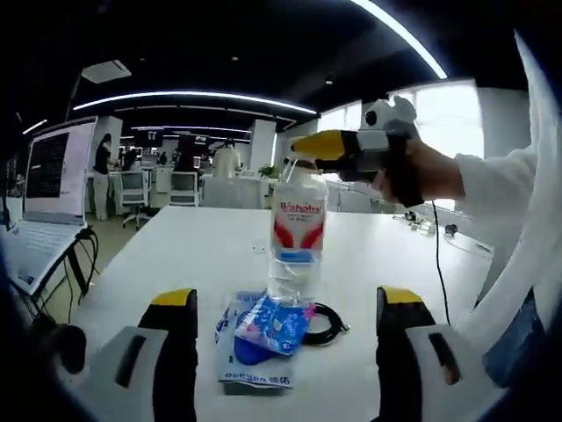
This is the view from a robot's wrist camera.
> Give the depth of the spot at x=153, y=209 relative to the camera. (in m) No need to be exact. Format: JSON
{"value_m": 2.7}
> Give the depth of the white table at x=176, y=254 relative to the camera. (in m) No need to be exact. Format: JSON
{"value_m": 0.5}
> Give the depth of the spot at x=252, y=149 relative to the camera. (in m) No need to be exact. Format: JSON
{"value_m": 5.8}
